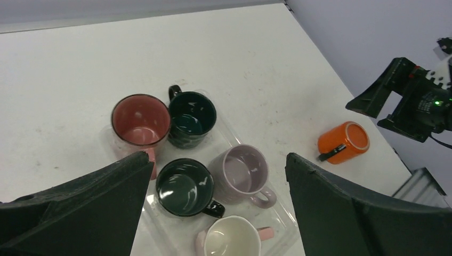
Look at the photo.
Is the tray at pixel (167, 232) to the gripper's left or to its right? Tell me briefly. Left!
Could you estimate how far the lilac mug at pixel (237, 168) is from the fingertips of the gripper? Tell me briefly. Estimated at 34.1 cm.
Robot, how far forward along the gripper's axis is the dark teal mug at pixel (192, 108) from your fingertips? Tell me briefly. Around 24.8 cm forward.
How far across, left or right, is the dark teal mug at pixel (192, 108) from the jaws? Tell me briefly. Just about 6.3 cm to the left.
Which side of the fingers is the pink mug at pixel (140, 114) on, and how far over? Tell me briefly. Probably 14.1 cm to the left.
How far should I advance the hand so its fingertips are level with the pink mug at pixel (140, 114)? Tell me briefly. Looks like 18.7 cm.
